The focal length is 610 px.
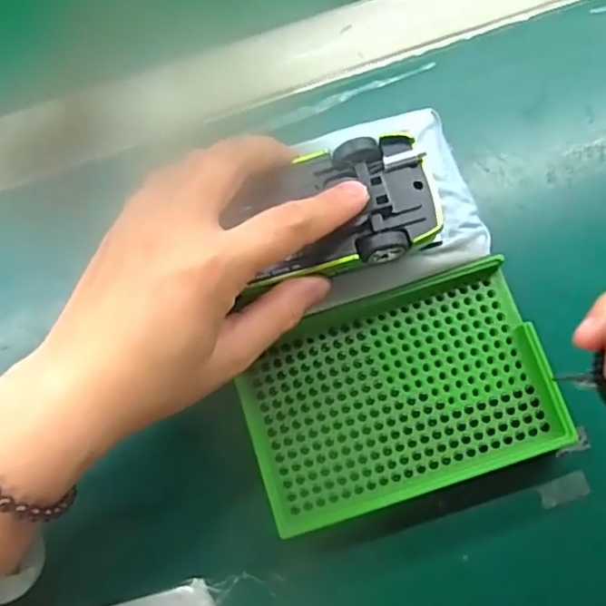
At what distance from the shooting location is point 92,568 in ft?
0.931

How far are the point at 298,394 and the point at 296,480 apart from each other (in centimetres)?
3.9

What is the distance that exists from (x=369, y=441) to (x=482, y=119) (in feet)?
0.594

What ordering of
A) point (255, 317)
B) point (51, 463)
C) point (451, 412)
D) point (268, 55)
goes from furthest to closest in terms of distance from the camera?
point (268, 55) > point (451, 412) > point (255, 317) > point (51, 463)

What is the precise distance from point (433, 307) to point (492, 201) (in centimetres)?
7.0

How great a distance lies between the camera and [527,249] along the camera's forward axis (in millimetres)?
317

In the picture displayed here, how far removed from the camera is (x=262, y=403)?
0.289 m

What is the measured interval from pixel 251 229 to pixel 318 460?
0.117 metres

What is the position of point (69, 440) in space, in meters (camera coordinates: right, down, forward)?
(-0.083, 0.049, 0.218)

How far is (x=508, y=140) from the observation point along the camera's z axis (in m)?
0.326

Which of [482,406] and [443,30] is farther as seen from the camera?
[443,30]

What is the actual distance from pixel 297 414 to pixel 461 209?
12.4cm

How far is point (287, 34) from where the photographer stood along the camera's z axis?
0.339 m

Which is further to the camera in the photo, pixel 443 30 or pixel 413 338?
pixel 443 30

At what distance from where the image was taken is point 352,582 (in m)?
0.285

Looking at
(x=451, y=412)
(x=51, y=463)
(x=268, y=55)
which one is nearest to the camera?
(x=51, y=463)

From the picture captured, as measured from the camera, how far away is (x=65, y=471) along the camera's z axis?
0.732 feet

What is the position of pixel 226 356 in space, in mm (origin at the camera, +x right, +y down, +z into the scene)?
(-30, 21, 238)

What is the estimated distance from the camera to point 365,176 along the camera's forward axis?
10.43 inches

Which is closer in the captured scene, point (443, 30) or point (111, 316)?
point (111, 316)

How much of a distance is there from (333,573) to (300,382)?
0.090 m

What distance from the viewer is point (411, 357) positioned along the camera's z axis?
0.291m

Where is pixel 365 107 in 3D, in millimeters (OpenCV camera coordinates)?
(34, -107, 334)
